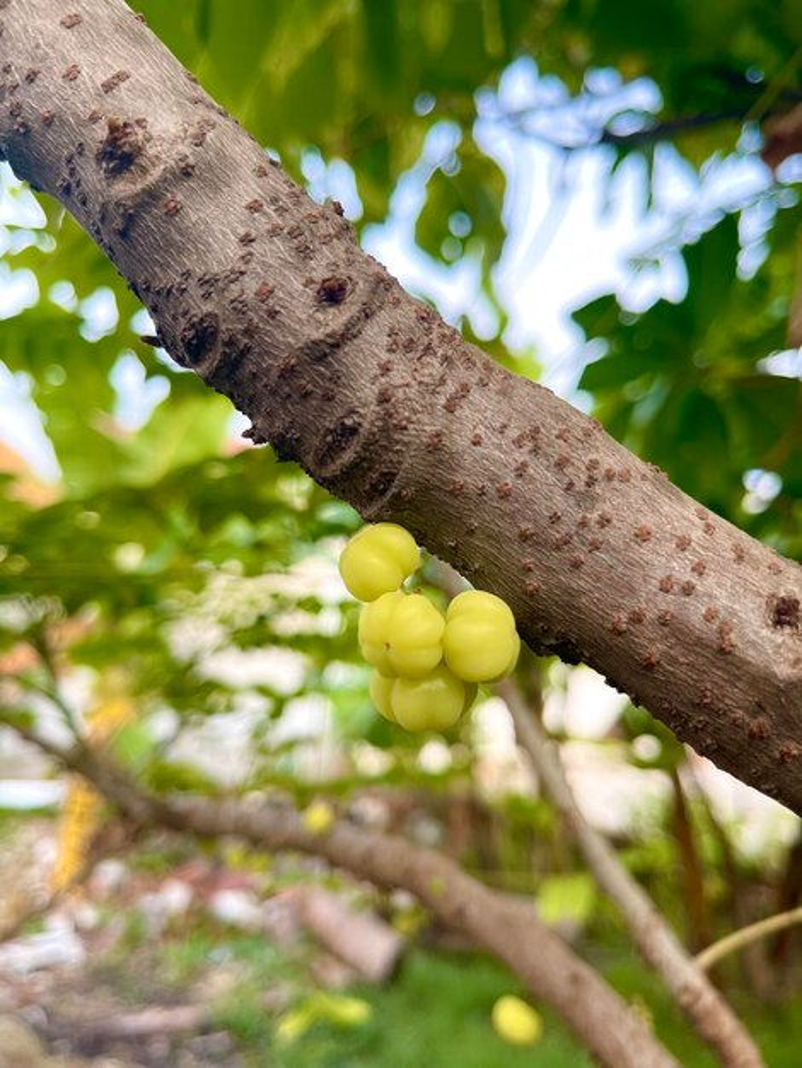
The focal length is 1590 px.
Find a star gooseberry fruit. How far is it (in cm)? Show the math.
Location: (422, 700)
Edge pixels: (371, 696), (473, 700)
Size in the image = √((473 − 371)² + (700 − 696)²) = 102 px
Physical size ≈ 2.3 cm
Depth = focal length × physical size / size in the image = 1590 × 2.3 / 102 = 35.9 cm
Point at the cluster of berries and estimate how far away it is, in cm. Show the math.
Location: (422, 633)
Edge pixels: (355, 534), (470, 705)
Size in the image = √((470 − 355)² + (705 − 534)²) = 206 px
Physical size ≈ 4.4 cm
Depth = focal length × physical size / size in the image = 1590 × 4.4 / 206 = 34.0 cm
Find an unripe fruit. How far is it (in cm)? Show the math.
Location: (480, 637)
Edge pixels: (473, 591), (487, 681)
Size in the image = √((487 − 473)² + (681 − 591)²) = 91 px
Physical size ≈ 1.9 cm
Depth = focal length × physical size / size in the image = 1590 × 1.9 / 91 = 33.2 cm
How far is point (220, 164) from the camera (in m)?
0.32
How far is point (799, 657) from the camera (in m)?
0.30
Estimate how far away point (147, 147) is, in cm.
31.8
